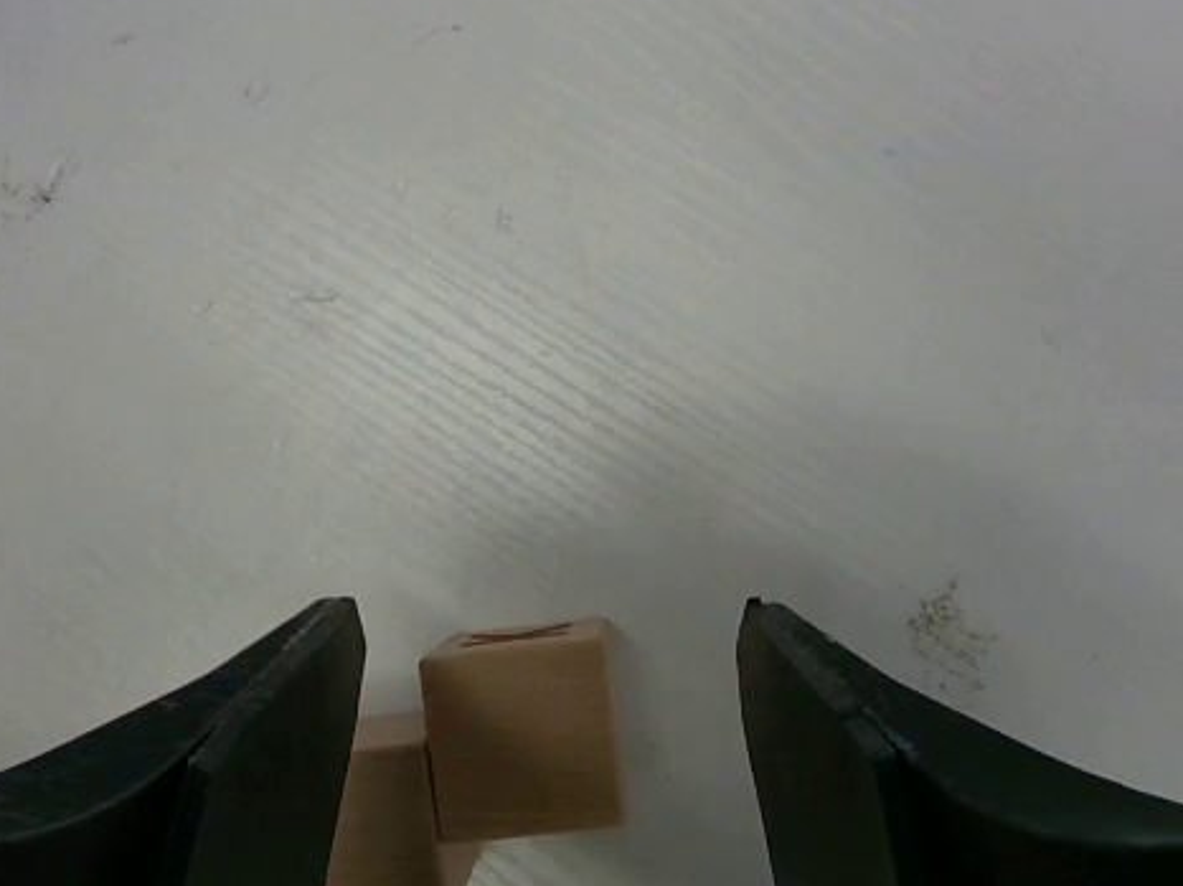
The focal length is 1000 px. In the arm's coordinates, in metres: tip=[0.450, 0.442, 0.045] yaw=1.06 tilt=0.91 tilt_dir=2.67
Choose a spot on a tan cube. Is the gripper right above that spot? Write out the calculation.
Tan cube: at (516, 701)
Going straight down, the gripper lands at: (557, 609)
Error right in the picture ~ -0.005 m
Error up in the picture ~ -0.013 m
Picture right, in the arm's axes = (cos(yaw), sin(yaw)) = (cos(1.06), sin(1.06)) = (0.489, 0.872)
Picture up, in the arm's axes = (-sin(yaw), cos(yaw)) = (-0.872, 0.489)
Move = error right * picture right + error up * picture up = -0.005 * (0.489, 0.872) + (-0.013) * (-0.872, 0.489) = (0.009, -0.011) m
Target = tip + move = (0.450, 0.442) + (0.009, -0.011) = (0.459, 0.431) m
Distance to move = sqrt(0.009**2 + (-0.011)**2) = 0.014 m
Lined up (within 0.02 m)? 0.014 < 0.02, so yes
